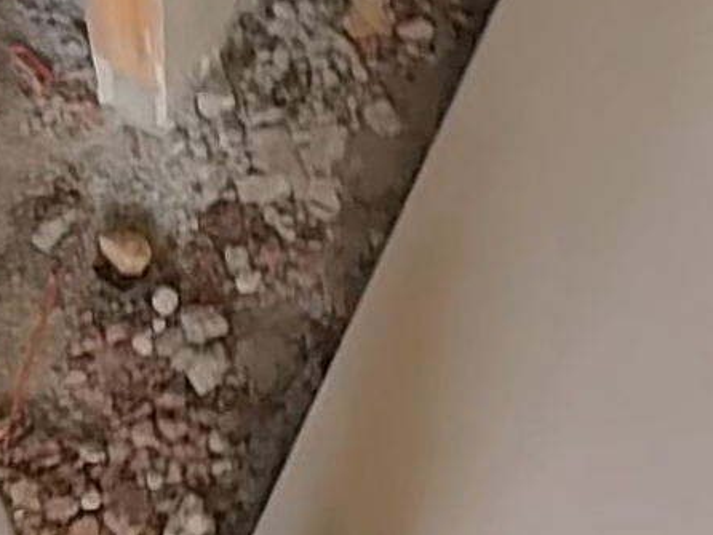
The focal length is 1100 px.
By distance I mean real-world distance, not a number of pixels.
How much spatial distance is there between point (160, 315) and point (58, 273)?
14.5cm

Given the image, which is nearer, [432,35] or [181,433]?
[181,433]

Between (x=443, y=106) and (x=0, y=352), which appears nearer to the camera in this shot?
(x=0, y=352)

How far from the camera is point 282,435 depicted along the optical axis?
1.36 metres

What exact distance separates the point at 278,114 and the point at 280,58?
0.09 meters

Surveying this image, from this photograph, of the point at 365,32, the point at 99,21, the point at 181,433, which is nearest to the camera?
the point at 99,21

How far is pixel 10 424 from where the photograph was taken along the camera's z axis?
1340mm

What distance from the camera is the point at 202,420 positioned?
1369 mm

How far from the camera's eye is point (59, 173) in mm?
1439

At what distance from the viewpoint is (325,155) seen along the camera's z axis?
1489 millimetres

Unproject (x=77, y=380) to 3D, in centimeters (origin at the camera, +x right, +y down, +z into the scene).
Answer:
(-35.2, 14.4, 137.3)

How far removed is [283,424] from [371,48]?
1.768 feet

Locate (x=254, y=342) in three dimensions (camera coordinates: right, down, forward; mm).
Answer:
(-130, 96, 1414)

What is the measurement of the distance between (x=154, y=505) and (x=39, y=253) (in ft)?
1.18

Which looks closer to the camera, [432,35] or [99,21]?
[99,21]

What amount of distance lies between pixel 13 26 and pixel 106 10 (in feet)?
1.16

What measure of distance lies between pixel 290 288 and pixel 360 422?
7.58 inches

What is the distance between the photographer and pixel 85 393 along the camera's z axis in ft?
4.49

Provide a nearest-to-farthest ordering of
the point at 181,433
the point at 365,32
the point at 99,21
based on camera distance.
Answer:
the point at 99,21 < the point at 181,433 < the point at 365,32

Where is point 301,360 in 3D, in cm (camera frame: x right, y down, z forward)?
(-7.1, 11.8, 140.8)

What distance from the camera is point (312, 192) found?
1473 mm

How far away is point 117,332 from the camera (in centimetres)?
139.7

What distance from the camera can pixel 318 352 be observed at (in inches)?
55.71
